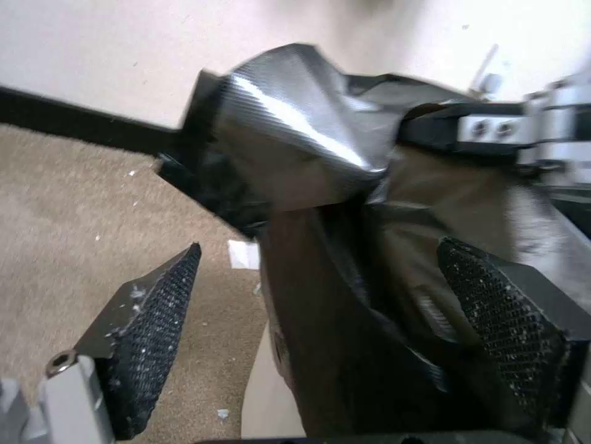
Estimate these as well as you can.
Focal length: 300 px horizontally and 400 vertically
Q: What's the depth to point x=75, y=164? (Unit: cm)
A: 50.8
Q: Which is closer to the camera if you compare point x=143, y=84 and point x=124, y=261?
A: point x=124, y=261
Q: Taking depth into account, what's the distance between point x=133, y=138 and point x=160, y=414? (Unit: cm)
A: 39.0
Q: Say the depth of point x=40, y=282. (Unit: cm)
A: 37.8
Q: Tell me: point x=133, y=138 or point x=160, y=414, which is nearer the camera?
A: point x=160, y=414
